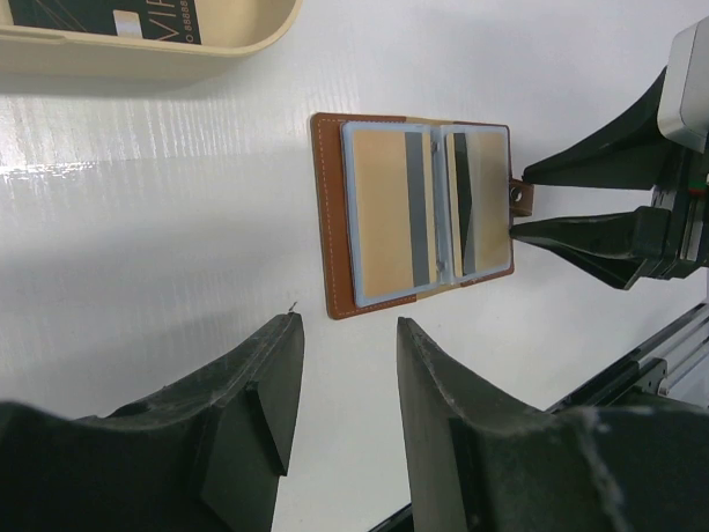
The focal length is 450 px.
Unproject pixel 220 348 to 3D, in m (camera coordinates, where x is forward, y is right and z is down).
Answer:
(0.203, -0.061, 0.037)

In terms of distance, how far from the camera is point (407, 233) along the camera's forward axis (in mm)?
256

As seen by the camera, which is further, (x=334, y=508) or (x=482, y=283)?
(x=482, y=283)

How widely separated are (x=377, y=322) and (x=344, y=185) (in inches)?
3.09

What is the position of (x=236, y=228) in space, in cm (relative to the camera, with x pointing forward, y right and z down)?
(20.3, -5.3, -1.7)

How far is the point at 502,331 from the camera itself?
12.83 inches

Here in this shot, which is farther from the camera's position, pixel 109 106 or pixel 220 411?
pixel 109 106

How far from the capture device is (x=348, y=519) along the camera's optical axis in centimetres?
25.3

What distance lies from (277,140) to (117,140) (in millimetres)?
68

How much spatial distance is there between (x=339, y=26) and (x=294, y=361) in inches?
6.89

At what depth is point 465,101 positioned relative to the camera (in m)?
0.286

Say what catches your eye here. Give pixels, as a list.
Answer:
- dark card [91,8]

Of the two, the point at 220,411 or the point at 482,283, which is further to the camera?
the point at 482,283

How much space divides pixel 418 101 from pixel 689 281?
497 millimetres

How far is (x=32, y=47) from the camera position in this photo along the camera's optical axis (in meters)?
0.130

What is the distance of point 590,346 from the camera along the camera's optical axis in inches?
16.12

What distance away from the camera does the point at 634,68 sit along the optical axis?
0.423 m

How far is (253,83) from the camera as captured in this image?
0.203 m
